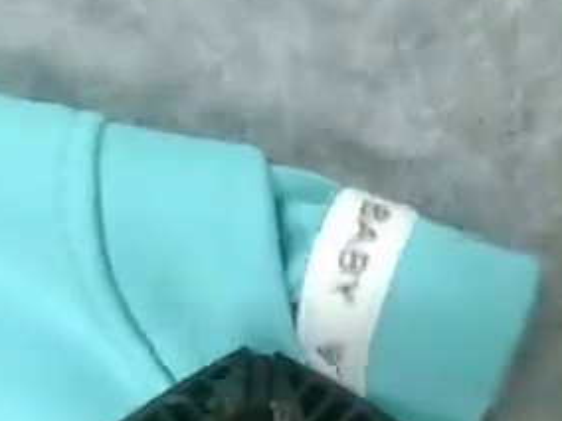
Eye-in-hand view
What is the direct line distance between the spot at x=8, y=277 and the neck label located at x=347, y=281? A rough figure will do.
about 4 centimeters
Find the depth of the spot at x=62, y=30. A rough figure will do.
about 12 centimeters
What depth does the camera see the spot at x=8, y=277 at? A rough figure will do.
about 12 centimeters
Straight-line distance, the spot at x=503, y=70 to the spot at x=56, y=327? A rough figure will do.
about 7 centimeters
